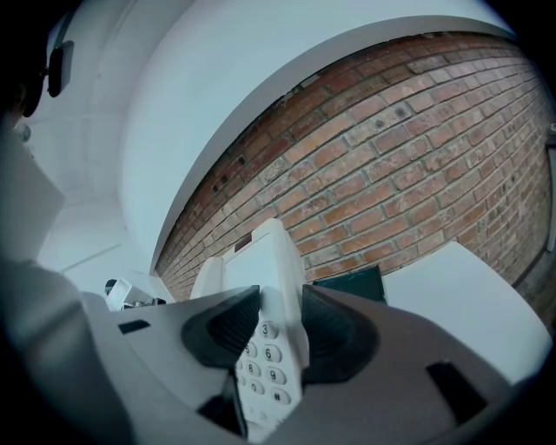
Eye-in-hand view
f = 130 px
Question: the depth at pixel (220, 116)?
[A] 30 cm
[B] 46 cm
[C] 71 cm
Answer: A

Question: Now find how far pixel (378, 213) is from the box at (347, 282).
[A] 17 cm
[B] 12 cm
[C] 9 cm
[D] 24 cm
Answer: D

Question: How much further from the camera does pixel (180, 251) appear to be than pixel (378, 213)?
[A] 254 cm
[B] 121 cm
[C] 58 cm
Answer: C

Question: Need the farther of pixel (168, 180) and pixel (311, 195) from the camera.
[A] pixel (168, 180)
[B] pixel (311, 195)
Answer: A

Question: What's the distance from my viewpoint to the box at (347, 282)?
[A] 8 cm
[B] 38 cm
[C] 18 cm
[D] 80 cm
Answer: B

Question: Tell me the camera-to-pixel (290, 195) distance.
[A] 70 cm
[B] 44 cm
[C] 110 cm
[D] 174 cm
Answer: B

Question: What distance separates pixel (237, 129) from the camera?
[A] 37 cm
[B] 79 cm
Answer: A

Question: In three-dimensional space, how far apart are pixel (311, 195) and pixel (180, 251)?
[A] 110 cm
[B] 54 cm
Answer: A

